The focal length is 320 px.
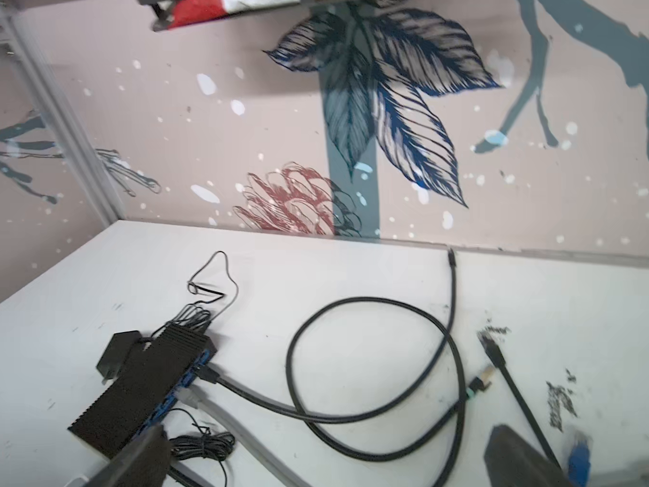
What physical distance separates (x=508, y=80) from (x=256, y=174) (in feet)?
1.383

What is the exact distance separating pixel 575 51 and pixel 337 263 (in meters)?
0.387

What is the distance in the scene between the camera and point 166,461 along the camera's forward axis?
92mm

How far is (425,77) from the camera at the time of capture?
0.446 metres

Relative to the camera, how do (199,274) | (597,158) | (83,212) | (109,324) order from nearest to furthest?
(597,158) → (109,324) → (199,274) → (83,212)

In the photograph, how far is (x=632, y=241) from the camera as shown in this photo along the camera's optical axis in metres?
0.452

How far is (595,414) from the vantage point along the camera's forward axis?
290 mm

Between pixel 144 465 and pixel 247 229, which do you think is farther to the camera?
pixel 247 229

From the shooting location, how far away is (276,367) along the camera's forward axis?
14.88 inches

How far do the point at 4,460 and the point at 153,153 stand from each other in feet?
1.674

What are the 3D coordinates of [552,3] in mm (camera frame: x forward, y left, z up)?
(365, -254, 250)

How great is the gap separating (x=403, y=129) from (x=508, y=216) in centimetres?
20.7

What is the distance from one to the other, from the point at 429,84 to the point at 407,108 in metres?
0.041

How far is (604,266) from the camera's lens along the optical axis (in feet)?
1.415

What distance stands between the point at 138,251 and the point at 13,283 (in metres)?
0.244

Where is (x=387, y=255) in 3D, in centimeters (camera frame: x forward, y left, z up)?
(51.5, -10.1, -1.8)

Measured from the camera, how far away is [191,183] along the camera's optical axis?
679 millimetres

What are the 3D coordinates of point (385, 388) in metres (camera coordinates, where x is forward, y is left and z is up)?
(0.337, -0.065, -0.145)

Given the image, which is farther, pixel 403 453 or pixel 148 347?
pixel 148 347

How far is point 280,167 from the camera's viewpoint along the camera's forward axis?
59.2cm

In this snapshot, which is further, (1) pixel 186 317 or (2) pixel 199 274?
(2) pixel 199 274

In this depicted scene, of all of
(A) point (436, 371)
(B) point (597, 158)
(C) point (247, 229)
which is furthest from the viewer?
(C) point (247, 229)

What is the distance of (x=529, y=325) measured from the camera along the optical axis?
376 mm
